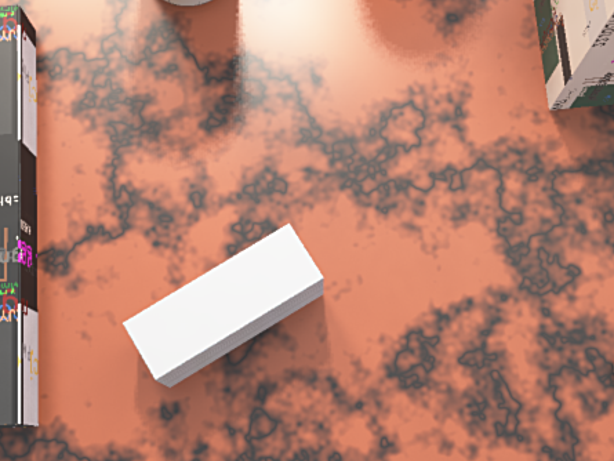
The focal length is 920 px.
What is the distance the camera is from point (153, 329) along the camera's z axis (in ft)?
1.407

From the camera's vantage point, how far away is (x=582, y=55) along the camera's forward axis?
43.5 centimetres

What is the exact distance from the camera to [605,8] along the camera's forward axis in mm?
402

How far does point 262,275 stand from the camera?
434 mm

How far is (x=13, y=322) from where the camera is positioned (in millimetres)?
445

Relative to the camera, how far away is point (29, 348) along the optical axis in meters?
0.457
